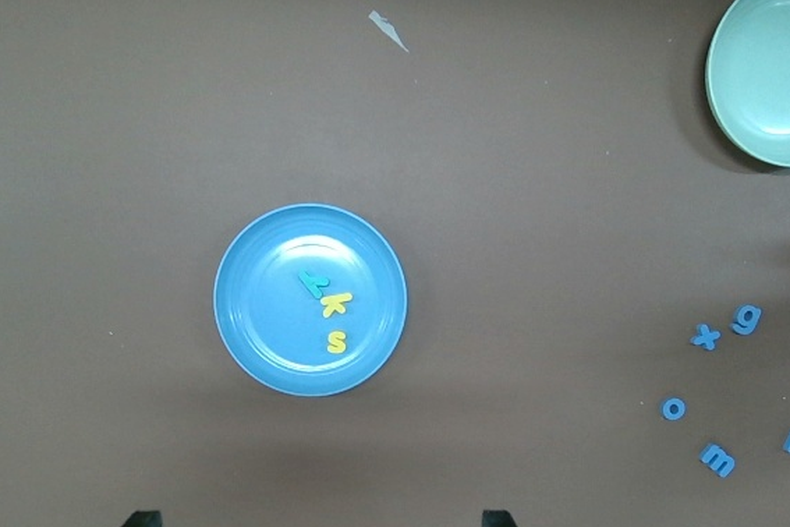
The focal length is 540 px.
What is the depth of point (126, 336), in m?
0.57
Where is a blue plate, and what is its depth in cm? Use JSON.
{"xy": [308, 283], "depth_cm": 56.6}
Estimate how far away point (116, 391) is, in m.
0.58
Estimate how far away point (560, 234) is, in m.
0.58
